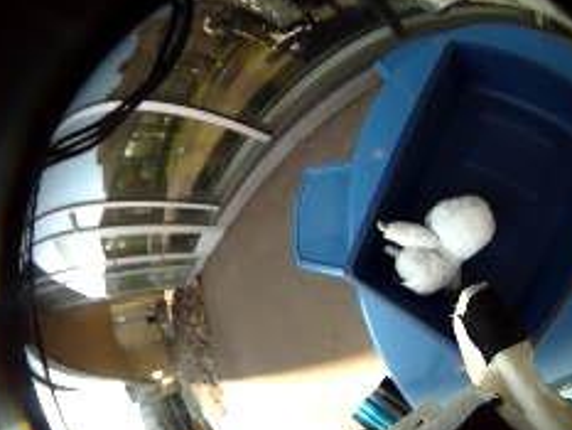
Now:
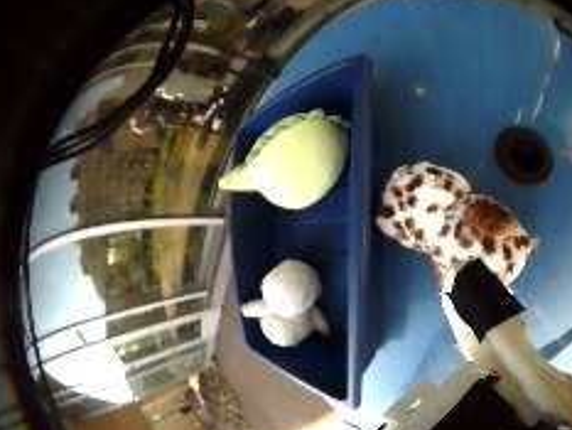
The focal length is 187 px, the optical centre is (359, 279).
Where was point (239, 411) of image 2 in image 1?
[205, 337]
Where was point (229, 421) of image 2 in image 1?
[192, 343]
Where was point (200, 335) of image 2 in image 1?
[193, 249]
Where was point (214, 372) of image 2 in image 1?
[193, 291]
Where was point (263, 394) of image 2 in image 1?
[238, 328]
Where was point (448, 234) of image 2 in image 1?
out of view
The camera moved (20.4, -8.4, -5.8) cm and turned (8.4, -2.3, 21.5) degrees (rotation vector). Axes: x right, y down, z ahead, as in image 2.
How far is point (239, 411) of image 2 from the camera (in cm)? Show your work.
In image 1: (205, 337)
Lens distortion: too large to triangulate
Estimated depth ≈ 310.4 cm
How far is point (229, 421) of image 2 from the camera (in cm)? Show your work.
In image 1: (192, 343)
Lens distortion: too large to triangulate
Estimated depth ≈ 339.6 cm
